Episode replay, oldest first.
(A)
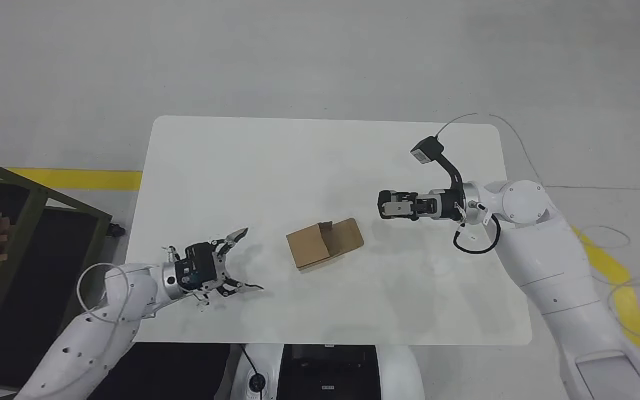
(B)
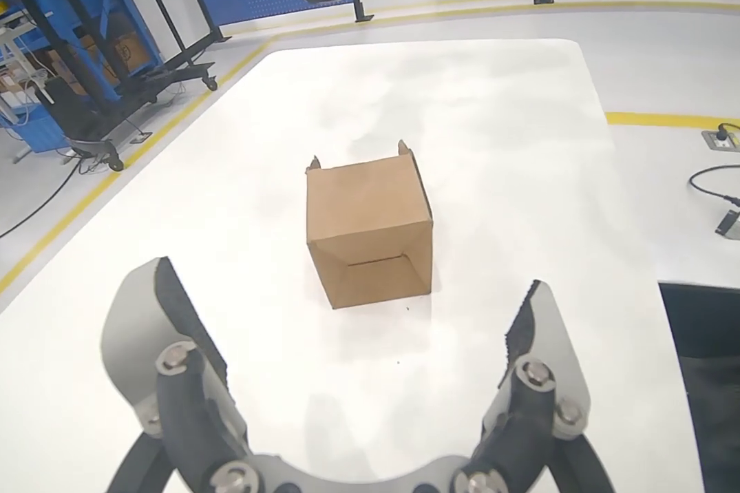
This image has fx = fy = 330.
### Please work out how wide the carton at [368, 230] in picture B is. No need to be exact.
8cm

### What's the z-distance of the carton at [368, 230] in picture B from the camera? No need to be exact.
20cm

